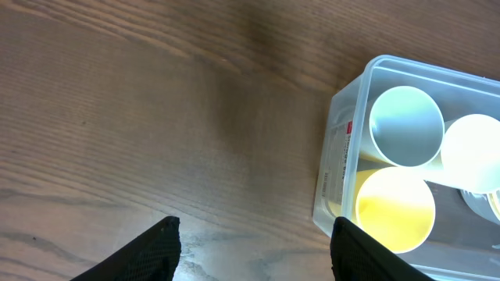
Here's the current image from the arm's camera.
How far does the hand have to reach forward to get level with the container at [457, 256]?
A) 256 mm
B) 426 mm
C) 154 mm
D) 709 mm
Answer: C)
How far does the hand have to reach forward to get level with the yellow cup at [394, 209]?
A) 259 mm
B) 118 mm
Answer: B)
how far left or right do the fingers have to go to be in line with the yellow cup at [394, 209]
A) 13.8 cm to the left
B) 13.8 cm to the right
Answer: B)
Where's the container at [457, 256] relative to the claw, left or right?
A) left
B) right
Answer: B)
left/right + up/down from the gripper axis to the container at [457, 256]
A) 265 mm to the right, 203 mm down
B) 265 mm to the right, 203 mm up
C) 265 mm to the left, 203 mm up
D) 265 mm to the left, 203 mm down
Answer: A)
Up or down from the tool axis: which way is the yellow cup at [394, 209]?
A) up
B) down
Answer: B)
